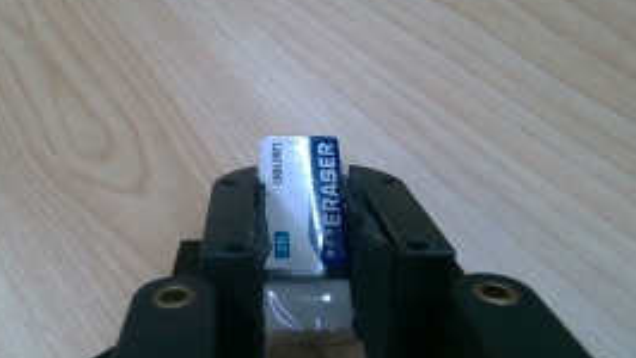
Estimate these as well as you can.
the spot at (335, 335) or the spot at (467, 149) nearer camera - The spot at (335, 335)
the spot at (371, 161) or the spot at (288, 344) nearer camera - The spot at (288, 344)
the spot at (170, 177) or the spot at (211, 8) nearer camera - The spot at (170, 177)
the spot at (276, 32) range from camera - 14.7 cm
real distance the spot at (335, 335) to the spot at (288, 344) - 0.9 cm
